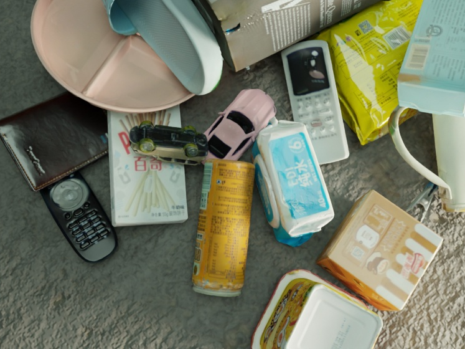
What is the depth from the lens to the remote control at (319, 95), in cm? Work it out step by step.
Edges: (301, 42), (326, 164)
Real size across the view ≈ 15.2 cm
Size in the image = √((326 - 301)² + (164 - 42)²) = 125 px
Focal length ≈ 570 px
Distance from the camera = focal length × real size / size in the image = 570 × 15.2 / 125 = 69.3 cm
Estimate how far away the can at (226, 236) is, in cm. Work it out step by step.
Edges: (230, 160), (216, 296)
Real size across the view ≈ 15.2 cm
Size in the image = √((230 - 216)² + (296 - 160)²) = 137 px
Distance from the camera = focal length × real size / size in the image = 570 × 15.2 / 137 = 63.2 cm
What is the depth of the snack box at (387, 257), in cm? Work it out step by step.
Edges: (341, 222), (421, 277)
Real size across the view ≈ 11.0 cm
Size in the image = √((421 - 341)² + (277 - 222)²) = 97 px
Distance from the camera = focal length × real size / size in the image = 570 × 11.0 / 97 = 64.6 cm
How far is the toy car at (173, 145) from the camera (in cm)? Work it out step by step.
Edges: (129, 138), (207, 148)
Real size across the view ≈ 9.0 cm
Size in the image = √((207 - 129)² + (148 - 138)²) = 79 px
Distance from the camera = focal length × real size / size in the image = 570 × 9.0 / 79 = 64.9 cm
